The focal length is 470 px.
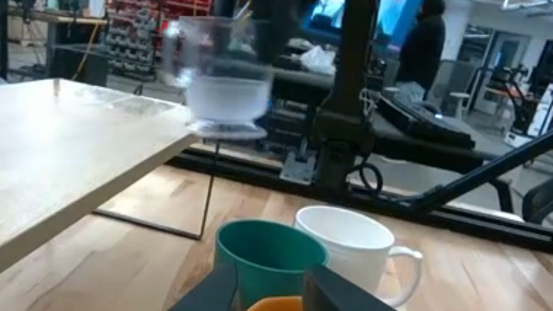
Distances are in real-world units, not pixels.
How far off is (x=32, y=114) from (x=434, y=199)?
61.1 cm

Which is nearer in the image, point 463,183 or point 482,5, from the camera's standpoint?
point 463,183

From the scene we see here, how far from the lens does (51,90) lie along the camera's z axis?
1.480 ft

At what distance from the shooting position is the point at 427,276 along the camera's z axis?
0.577 metres

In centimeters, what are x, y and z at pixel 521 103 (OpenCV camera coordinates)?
(189.4, -38.9, 391.2)

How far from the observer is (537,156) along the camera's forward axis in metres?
0.741

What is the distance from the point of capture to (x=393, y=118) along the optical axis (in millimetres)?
1254

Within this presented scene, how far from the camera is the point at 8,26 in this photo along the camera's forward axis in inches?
122.53

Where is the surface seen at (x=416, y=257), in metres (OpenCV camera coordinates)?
(0.130, 0.097, 0.447)

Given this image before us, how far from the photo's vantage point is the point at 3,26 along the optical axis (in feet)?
10.147

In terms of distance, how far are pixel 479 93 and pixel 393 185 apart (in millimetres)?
3492

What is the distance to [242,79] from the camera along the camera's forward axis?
35.2cm

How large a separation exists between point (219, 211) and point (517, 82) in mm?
3968

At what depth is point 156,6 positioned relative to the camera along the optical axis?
356.4cm

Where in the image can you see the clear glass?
(223, 73)

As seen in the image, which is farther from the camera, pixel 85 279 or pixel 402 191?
pixel 402 191

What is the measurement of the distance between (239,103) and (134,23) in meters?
3.514

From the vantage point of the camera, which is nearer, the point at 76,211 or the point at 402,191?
the point at 76,211
